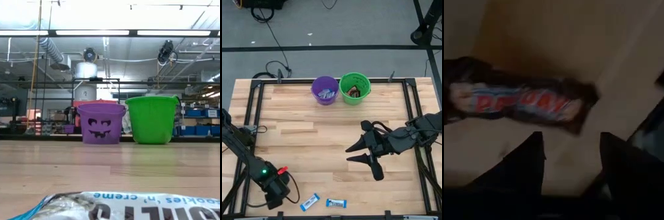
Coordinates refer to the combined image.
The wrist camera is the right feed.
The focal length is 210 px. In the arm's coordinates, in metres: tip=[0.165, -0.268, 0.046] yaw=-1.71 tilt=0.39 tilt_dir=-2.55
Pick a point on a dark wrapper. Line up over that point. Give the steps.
Dark wrapper: at (509, 101)
Where the gripper would land: (555, 101)
Offset right in the picture ~ -0.029 m
Offset up in the picture ~ 0.003 m
Picture right, in the arm's axes = (cos(yaw), sin(yaw)) = (cos(-1.71), sin(-1.71)) = (-0.139, -0.990)
Picture up, in the arm's axes = (-sin(yaw), cos(yaw)) = (0.990, -0.139)
Move = offset right * picture right + offset up * picture up = -0.029 * (-0.139, -0.990) + 0.003 * (0.990, -0.139) = (0.007, 0.028) m
Target = tip + move = (0.165, -0.268) + (0.007, 0.028) = (0.172, -0.240) m
Distance to move = sqrt(0.007**2 + 0.028**2) = 0.029 m
Lined up before moving (within 0.02 m)? 0.029 >= 0.02, so no
